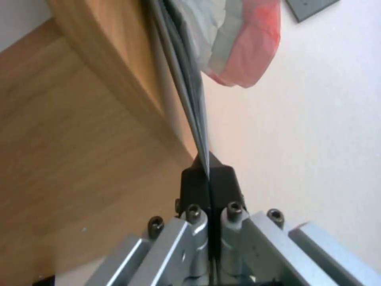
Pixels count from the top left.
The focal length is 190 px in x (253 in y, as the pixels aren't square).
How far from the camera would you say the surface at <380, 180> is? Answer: 28.1 cm, roughly.
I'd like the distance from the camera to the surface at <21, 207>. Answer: That's 15.5 cm.
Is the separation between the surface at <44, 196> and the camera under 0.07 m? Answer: Nope
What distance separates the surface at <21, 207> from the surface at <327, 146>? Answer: About 39.8 cm apart.
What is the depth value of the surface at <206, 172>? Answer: The surface at <206, 172> sits about 11.6 cm away.
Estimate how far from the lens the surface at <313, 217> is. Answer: Approximately 29.4 cm.
